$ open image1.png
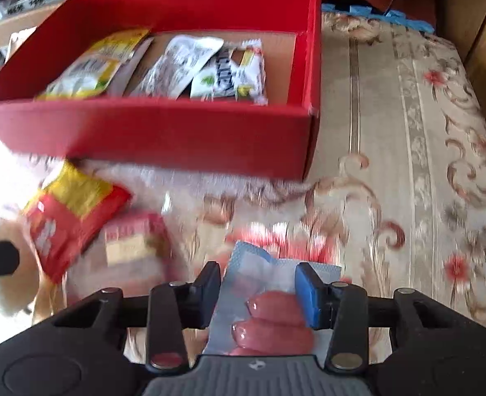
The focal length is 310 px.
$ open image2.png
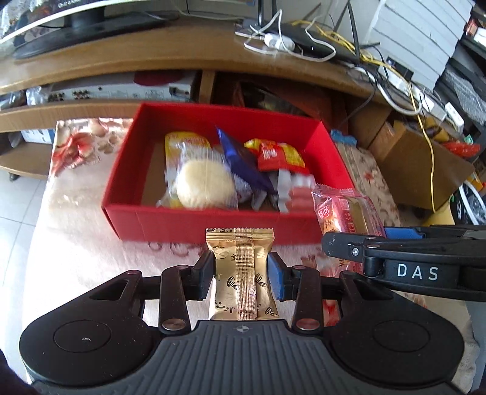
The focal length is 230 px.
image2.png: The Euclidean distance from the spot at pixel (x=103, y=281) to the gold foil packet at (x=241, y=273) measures 165mm.
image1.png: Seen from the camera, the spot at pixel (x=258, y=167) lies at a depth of 189mm.
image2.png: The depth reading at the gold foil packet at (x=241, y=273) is 140mm.
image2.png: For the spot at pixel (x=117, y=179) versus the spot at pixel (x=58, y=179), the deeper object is the spot at pixel (x=58, y=179).
